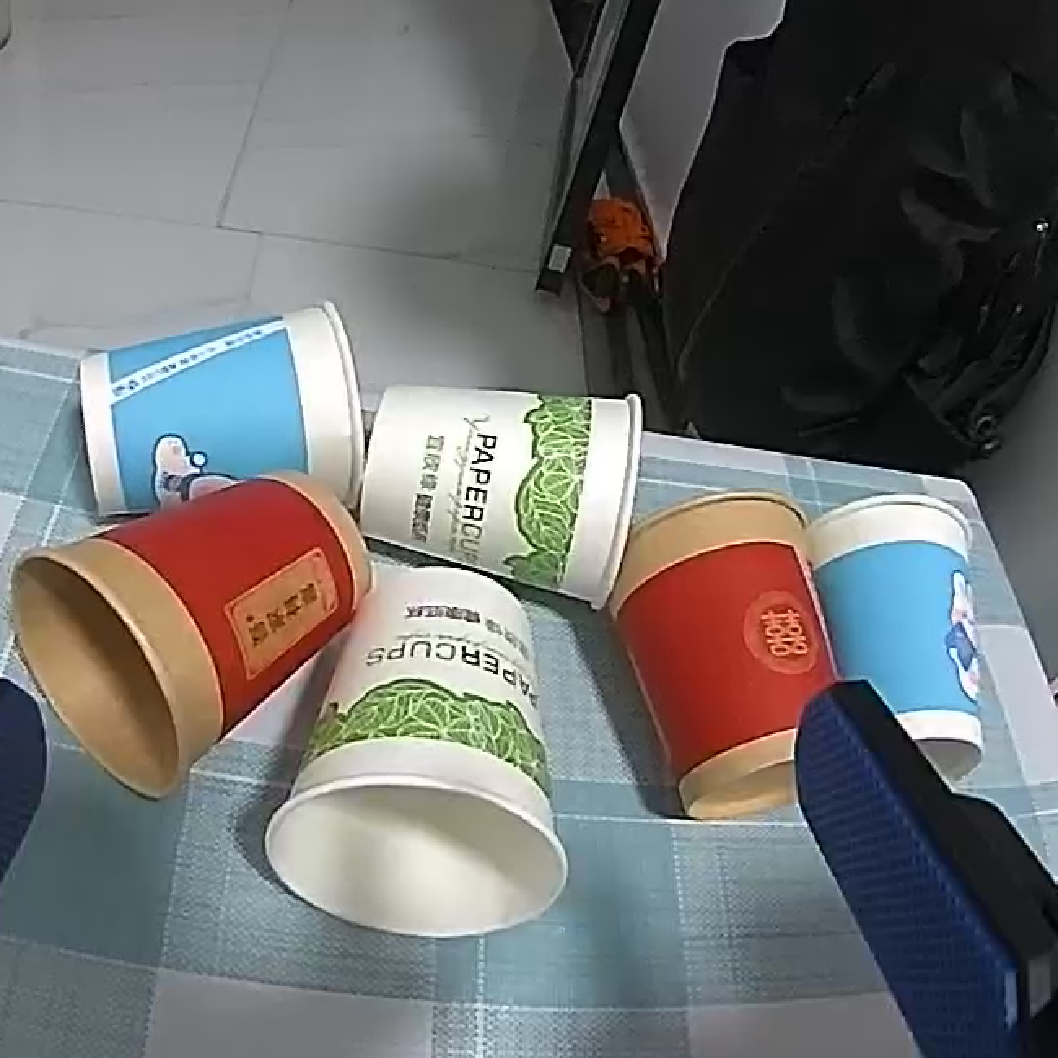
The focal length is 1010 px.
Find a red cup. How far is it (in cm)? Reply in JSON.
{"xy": [721, 648], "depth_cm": 25.4}
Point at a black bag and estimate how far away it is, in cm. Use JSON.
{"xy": [925, 135], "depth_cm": 40.9}
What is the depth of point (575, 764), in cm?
27.8
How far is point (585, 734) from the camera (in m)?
0.286
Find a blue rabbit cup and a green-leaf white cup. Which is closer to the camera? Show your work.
Blue rabbit cup: at (900, 624), depth: about 26.7 cm
Green-leaf white cup: at (428, 754), depth: about 20.4 cm
Depths: 20.4 < 26.7
Closer to the camera: green-leaf white cup
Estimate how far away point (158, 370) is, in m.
0.284
